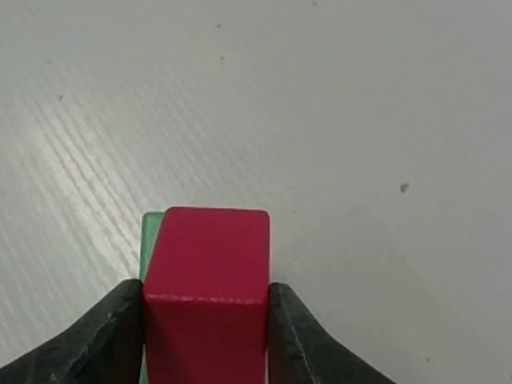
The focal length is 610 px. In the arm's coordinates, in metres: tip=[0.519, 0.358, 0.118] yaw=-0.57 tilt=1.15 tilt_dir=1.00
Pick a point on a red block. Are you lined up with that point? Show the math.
Red block: at (205, 292)
Where the gripper would land if lowered straight down: (204, 296)
Gap right in the image ~ 0.000 m
Gap up in the image ~ 0.000 m
Image right, in the arm's axes = (cos(yaw), sin(yaw)) = (cos(-0.57), sin(-0.57)) = (0.842, -0.540)
Image up, in the arm's axes = (-sin(yaw), cos(yaw)) = (0.540, 0.842)
Move = gap right * image right + gap up * image up = 0.000 * (0.842, -0.540) + 0.000 * (0.540, 0.842) = (0.000, 0.000) m
New position = tip + move = (0.519, 0.358) + (0.000, 0.000) = (0.519, 0.358) m
Length of the move = sqrt(0.000**2 + 0.000**2) = 0.000 m
Lined up (within 0.02 m)? 0.000 < 0.02, so yes
